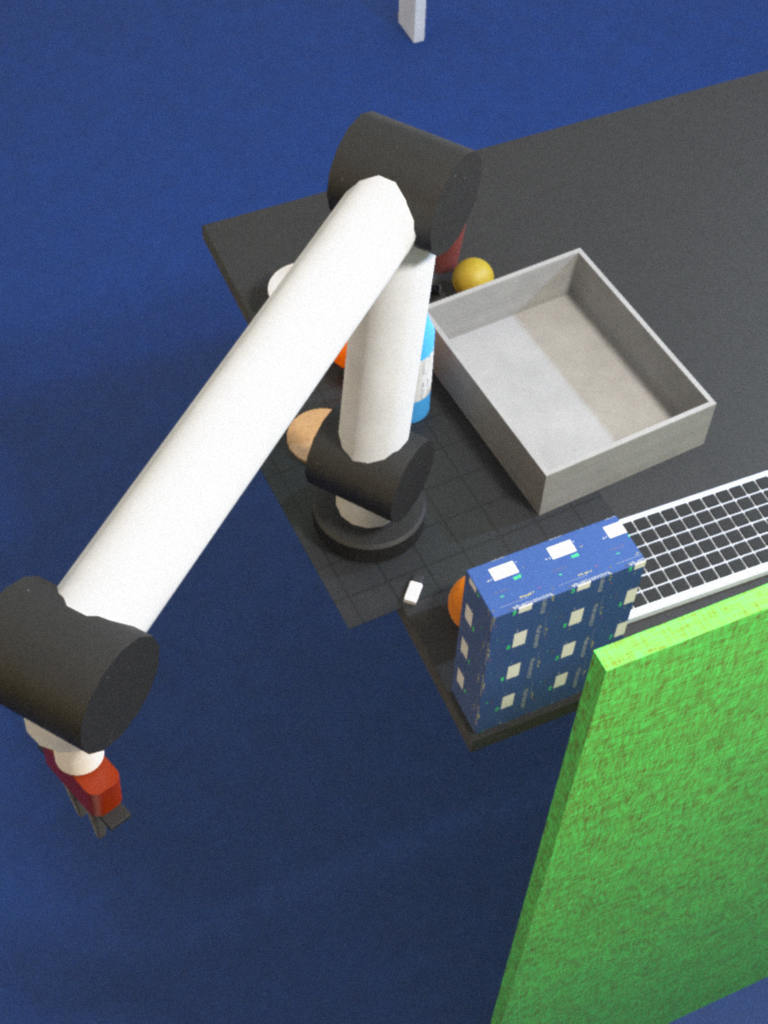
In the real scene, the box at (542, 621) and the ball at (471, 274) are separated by 2 ft, point to point.
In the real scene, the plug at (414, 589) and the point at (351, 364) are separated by 1 ft, point to point.
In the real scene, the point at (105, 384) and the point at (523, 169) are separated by 4 ft, point to point.
